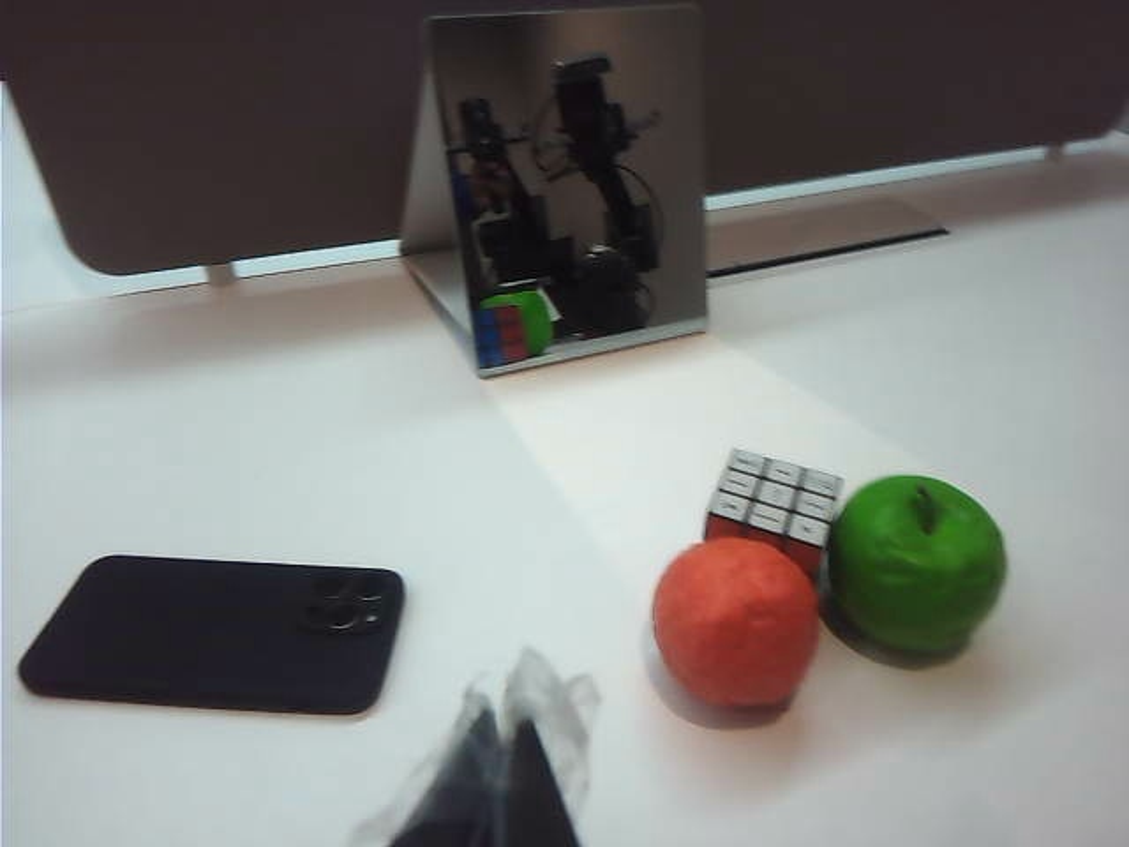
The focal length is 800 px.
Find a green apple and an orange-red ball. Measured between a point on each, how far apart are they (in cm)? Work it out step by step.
Green apple: at (914, 551), depth ≈ 36.0 cm
Orange-red ball: at (734, 609), depth ≈ 32.9 cm
Difference across the image ≈ 8.8 cm
Depth difference = 36.0 − 32.9 = 3.1 cm
Total distance = √(difference across the image² + depth difference²) = √(8.8² + 3.1²) = 9.3 cm
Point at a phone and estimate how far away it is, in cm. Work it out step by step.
Pixel: (205, 634)
Edges: (47, 625), (392, 643)
Size in the image = √((392 − 47)² + (643 − 625)²) = 345 px
Real size ≈ 16.2 cm
Distance = focal length × real size ÷ size in the image = 800 × 16.2 ÷ 345 = 37.6 cm
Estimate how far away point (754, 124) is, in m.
0.807
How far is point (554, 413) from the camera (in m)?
0.546
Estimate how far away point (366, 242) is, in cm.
69.1
